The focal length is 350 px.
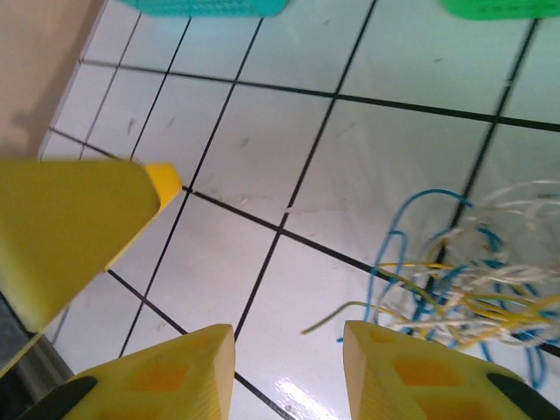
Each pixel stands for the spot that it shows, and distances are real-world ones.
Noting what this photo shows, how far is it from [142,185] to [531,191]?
0.580ft

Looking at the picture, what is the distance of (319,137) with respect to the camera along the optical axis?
0.237 m

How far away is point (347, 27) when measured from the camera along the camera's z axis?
0.807 ft

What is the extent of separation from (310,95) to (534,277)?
175 mm

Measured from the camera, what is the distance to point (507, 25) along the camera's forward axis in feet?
0.621

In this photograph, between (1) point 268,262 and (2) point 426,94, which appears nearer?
(2) point 426,94

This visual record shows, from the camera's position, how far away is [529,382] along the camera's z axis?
15.1 centimetres

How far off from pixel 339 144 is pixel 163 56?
0.241 m

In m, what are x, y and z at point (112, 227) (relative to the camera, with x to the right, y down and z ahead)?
(-0.037, 0.003, 0.076)

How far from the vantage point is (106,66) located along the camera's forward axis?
1.389 feet

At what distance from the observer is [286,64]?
0.881 ft

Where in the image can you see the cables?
[472, 288]

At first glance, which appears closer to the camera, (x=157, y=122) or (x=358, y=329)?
(x=358, y=329)

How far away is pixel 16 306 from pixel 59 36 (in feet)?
1.928

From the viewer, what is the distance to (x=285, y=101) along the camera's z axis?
0.854ft

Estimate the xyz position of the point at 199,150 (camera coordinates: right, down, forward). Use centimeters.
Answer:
(-6.9, -5.4, 29.8)

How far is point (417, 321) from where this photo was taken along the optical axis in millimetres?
179

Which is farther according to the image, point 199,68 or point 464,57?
point 199,68
